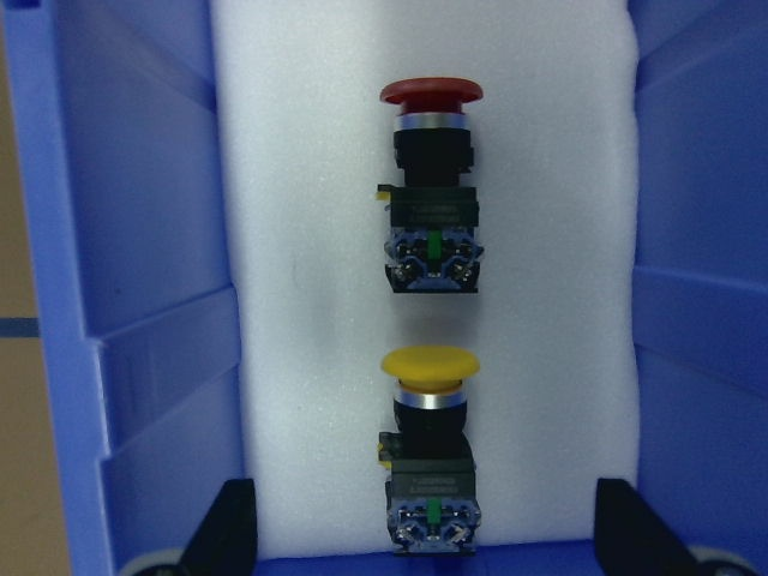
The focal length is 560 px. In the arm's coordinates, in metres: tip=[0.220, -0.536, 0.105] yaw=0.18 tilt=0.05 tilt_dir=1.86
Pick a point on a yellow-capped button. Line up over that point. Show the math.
Yellow-capped button: at (425, 369)
Going straight down, the gripper lands at: (421, 432)
Error right in the image ~ 0.001 m
Error up in the image ~ 0.024 m
Image right, in the arm's axes = (cos(yaw), sin(yaw)) = (cos(0.18), sin(0.18)) = (0.984, 0.179)
Image up, in the arm's axes = (-sin(yaw), cos(yaw)) = (-0.179, 0.984)
Move = error right * image right + error up * image up = 0.001 * (0.984, 0.179) + 0.024 * (-0.179, 0.984) = (-0.003, 0.024) m
Goal = tip + move = (0.220, -0.536) + (-0.003, 0.024) = (0.217, -0.512) m
Distance to move = sqrt((-0.003)**2 + 0.024**2) = 0.024 m
Lined up to begin with (within 0.02 m)? 0.024 >= 0.02, so no
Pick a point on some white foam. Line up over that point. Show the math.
White foam: at (305, 66)
Going straight down, the gripper lands at: (421, 432)
Error right in the image ~ -0.045 m
Error up in the image ~ 0.145 m
Image right, in the arm's axes = (cos(yaw), sin(yaw)) = (cos(0.18), sin(0.18)) = (0.984, 0.179)
Image up, in the arm's axes = (-sin(yaw), cos(yaw)) = (-0.179, 0.984)
Move = error right * image right + error up * image up = -0.045 * (0.984, 0.179) + 0.145 * (-0.179, 0.984) = (-0.070, 0.135) m
Goal = tip + move = (0.220, -0.536) + (-0.070, 0.135) = (0.150, -0.401) m
Distance to move = sqrt((-0.070)**2 + 0.135**2) = 0.152 m
Lined up to begin with (within 0.02 m)? 0.152 >= 0.02, so no
